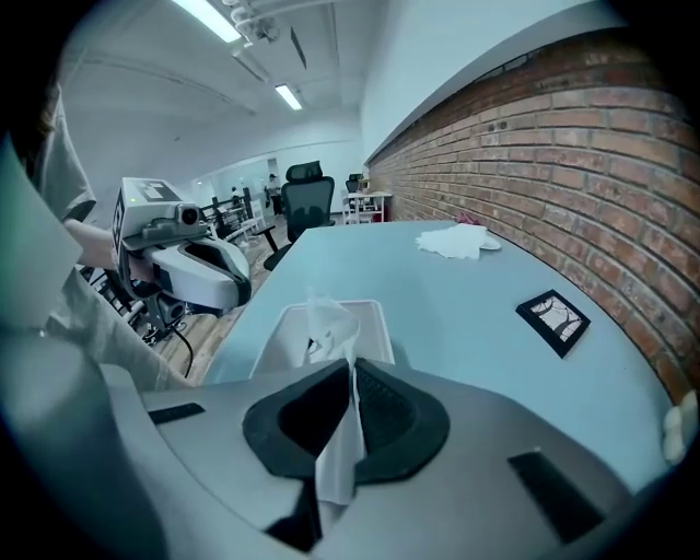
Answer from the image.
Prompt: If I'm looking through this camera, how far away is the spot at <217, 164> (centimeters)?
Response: ~354.9cm.

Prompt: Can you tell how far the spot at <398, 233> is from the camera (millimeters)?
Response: ~575mm.

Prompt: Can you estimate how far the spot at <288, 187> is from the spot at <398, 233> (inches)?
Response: ~50.7in.

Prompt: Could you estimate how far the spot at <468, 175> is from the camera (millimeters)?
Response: ~635mm.

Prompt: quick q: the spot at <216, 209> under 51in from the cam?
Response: No.

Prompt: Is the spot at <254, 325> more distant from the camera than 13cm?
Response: Yes.

